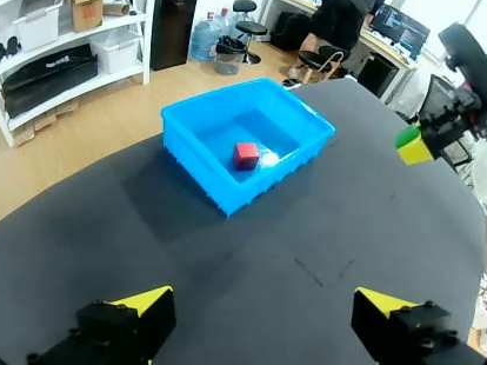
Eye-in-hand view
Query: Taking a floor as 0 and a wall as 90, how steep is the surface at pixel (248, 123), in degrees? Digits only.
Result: 4
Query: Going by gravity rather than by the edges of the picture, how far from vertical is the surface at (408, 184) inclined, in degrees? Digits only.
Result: 90
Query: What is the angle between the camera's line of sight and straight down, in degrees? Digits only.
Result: 41
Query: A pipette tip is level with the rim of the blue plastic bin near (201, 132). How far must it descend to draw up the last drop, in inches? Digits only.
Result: 2.6
